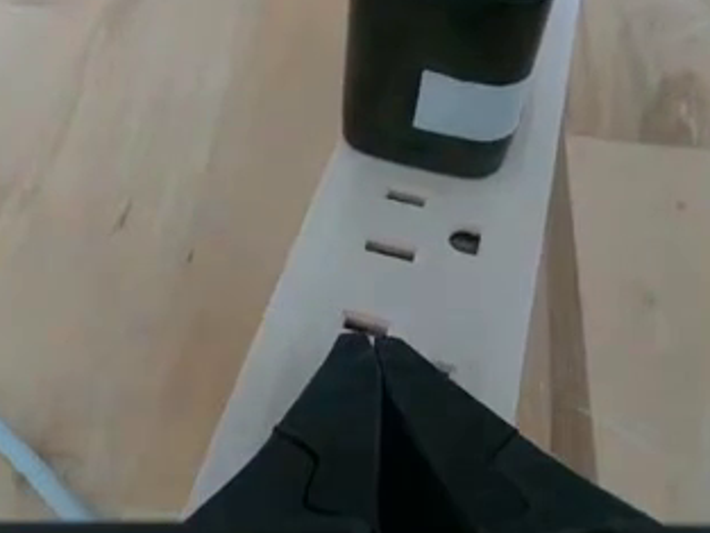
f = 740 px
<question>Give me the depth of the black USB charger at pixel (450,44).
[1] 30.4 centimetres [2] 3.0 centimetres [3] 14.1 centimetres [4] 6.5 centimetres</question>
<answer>3</answer>
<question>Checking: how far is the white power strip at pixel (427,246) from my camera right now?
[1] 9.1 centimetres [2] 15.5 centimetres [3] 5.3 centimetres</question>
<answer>2</answer>
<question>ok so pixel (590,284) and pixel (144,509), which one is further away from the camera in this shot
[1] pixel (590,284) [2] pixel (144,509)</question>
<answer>1</answer>
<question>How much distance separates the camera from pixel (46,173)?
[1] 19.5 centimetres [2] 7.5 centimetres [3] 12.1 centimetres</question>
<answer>1</answer>
